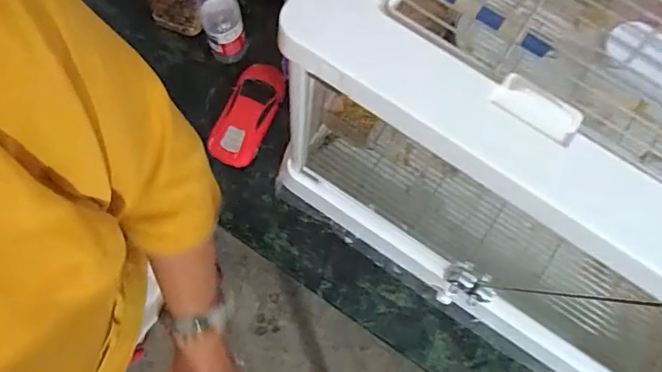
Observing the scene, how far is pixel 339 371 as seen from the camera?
49.25 inches

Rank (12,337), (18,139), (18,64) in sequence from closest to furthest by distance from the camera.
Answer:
(18,64), (18,139), (12,337)

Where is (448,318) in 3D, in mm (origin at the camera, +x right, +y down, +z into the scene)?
(182, 209, 837)

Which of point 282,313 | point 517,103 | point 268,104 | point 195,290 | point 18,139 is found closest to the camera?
point 18,139

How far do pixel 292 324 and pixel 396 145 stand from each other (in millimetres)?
623

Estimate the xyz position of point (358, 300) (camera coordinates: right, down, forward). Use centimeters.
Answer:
(4.0, 18.2, 83.4)

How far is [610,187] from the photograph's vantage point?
30.7 centimetres

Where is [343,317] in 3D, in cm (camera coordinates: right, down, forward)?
(2.5, 32.4, 127.7)

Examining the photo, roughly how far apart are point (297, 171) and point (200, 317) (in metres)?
0.332

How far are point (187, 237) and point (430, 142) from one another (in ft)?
0.678

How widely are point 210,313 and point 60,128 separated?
0.259 meters

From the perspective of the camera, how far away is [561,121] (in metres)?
0.307

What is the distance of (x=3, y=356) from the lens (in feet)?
0.818

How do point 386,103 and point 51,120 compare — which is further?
point 386,103

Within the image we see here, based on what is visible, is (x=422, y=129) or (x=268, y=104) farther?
(x=268, y=104)

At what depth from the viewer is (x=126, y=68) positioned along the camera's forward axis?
0.299 m

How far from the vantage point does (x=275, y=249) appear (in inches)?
33.04

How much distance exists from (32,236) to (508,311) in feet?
2.161

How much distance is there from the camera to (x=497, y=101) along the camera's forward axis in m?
0.308

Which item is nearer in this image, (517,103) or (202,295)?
(517,103)

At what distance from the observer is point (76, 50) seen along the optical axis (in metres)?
0.248

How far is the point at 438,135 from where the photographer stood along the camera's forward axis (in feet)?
1.010

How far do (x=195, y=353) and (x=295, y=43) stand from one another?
1.035 feet
